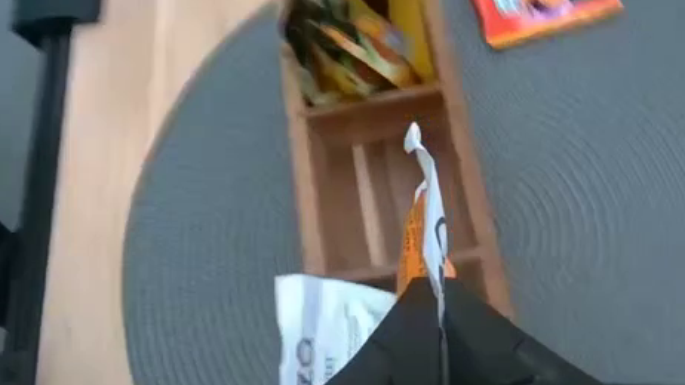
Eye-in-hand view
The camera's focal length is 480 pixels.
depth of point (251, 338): 24 centimeters
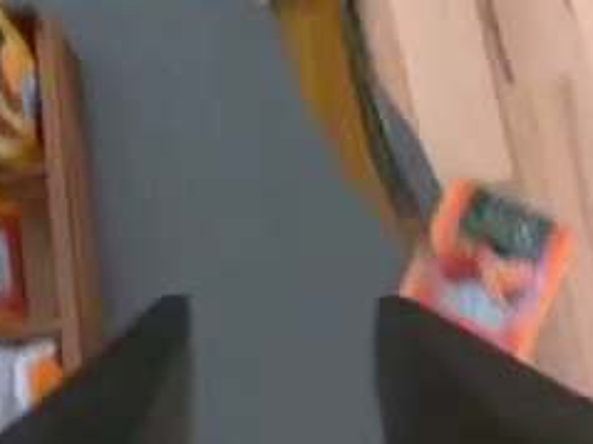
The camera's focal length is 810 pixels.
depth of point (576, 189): 41 centimeters
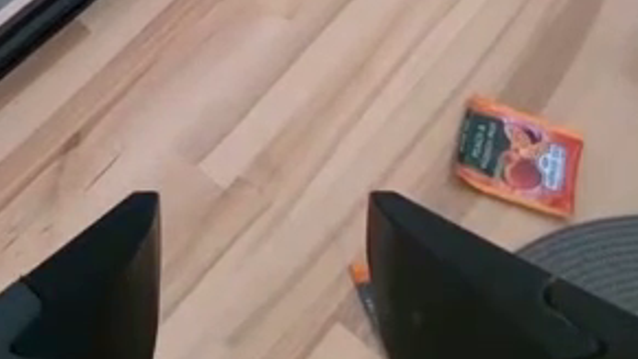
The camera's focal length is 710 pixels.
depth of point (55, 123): 42 centimeters
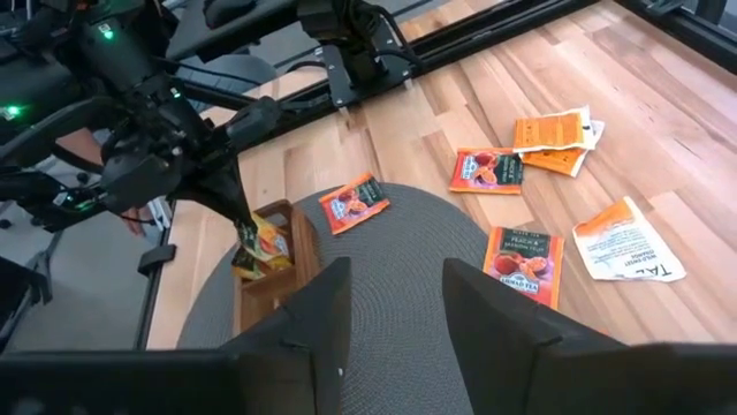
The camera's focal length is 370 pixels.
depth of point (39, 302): 198 centimeters
